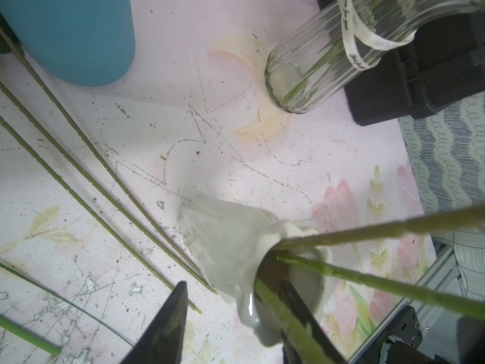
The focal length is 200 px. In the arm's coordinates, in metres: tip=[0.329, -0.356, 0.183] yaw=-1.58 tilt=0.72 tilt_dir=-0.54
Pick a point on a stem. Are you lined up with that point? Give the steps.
Stem: pixel (17, 329)
Going straight down, the gripper lands at: (233, 292)
Gap right in the image ~ -0.137 m
Gap up in the image ~ -0.064 m
Image right, in the arm's axes = (cos(yaw), sin(yaw)) = (cos(-1.58), sin(-1.58)) = (-0.009, -1.000)
Image up, in the arm's axes = (-sin(yaw), cos(yaw)) = (1.000, -0.009)
Move = gap right * image right + gap up * image up = -0.137 * (-0.009, -1.000) + (-0.064) * (1.000, -0.009) = (-0.063, 0.138) m
New position = tip + move = (0.329, -0.356) + (-0.063, 0.138) = (0.266, -0.218) m
Length of the move = sqrt((-0.063)**2 + 0.138**2) = 0.152 m
Lined up (within 0.02 m)? 0.152 >= 0.02, so no
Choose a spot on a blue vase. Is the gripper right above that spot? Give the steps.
Blue vase: pixel (76, 35)
Going straight down, the gripper lands at: (233, 292)
Gap right in the image ~ -0.091 m
Gap up in the image ~ 0.157 m
Image right, in the arm's axes = (cos(yaw), sin(yaw)) = (cos(-1.58), sin(-1.58)) = (-0.009, -1.000)
Image up, in the arm's axes = (-sin(yaw), cos(yaw)) = (1.000, -0.009)
Move = gap right * image right + gap up * image up = -0.091 * (-0.009, -1.000) + 0.157 * (1.000, -0.009) = (0.158, 0.090) m
New position = tip + move = (0.329, -0.356) + (0.158, 0.090) = (0.487, -0.266) m
Length of the move = sqrt(0.158**2 + 0.090**2) = 0.182 m
Lined up (within 0.02 m)? 0.182 >= 0.02, so no
